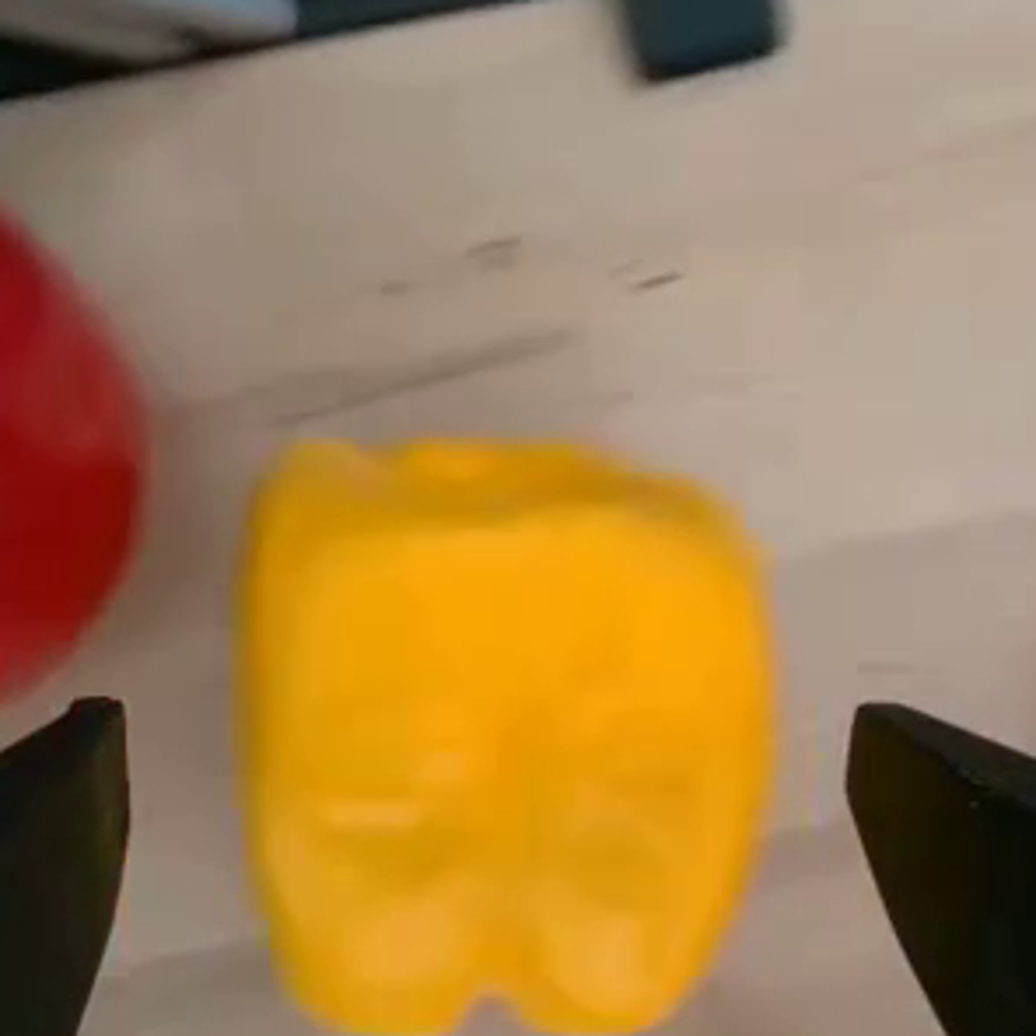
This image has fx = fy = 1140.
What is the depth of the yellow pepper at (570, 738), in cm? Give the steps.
True span ≈ 6.7 cm
Edges: (236, 738), (775, 738)
Span in the image = 775 - 236 = 539 px
Distance = focal length * true span / span in the image = 1140 * 6.7 / 539 = 14.2 cm
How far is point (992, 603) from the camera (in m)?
0.196
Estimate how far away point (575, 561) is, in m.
0.137
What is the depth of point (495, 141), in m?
0.199
